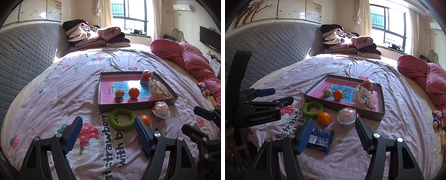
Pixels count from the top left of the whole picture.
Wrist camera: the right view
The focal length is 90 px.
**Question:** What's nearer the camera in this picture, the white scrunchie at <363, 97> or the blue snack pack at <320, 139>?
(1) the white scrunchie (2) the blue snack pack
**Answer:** 2

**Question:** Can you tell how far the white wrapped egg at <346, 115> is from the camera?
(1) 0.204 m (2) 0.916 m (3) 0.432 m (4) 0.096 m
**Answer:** 1

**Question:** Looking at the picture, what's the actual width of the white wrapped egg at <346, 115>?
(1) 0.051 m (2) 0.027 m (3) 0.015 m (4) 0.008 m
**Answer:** 1

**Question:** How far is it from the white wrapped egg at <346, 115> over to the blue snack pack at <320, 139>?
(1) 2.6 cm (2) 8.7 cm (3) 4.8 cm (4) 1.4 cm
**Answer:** 2

